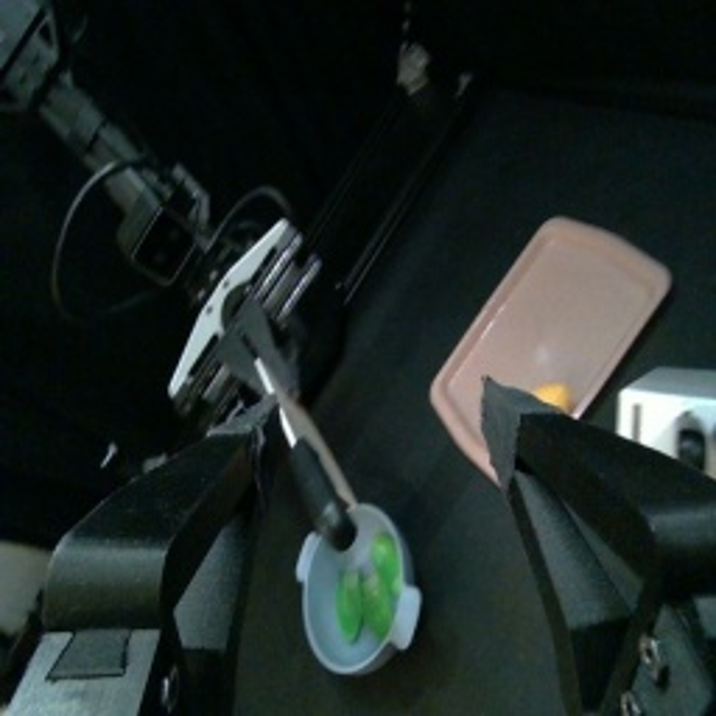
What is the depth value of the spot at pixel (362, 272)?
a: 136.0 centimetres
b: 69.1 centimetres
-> b
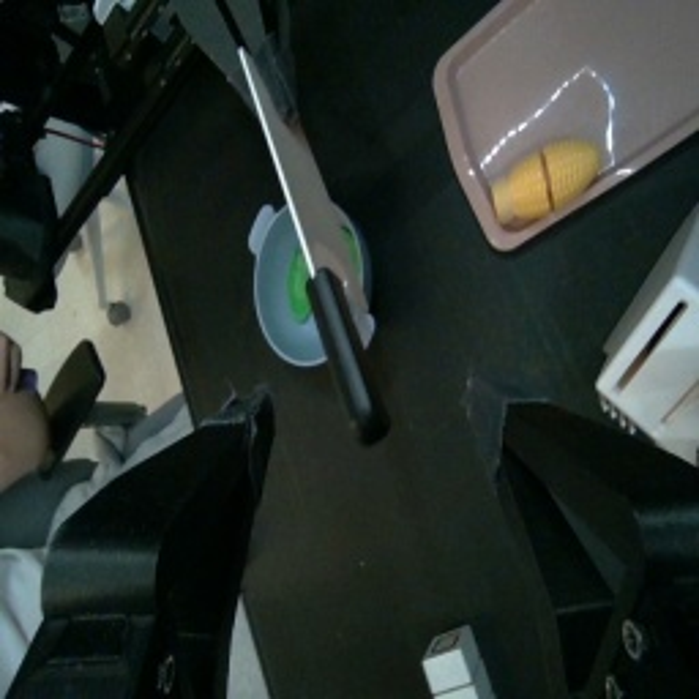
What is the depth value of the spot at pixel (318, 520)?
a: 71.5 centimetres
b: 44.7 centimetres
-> b
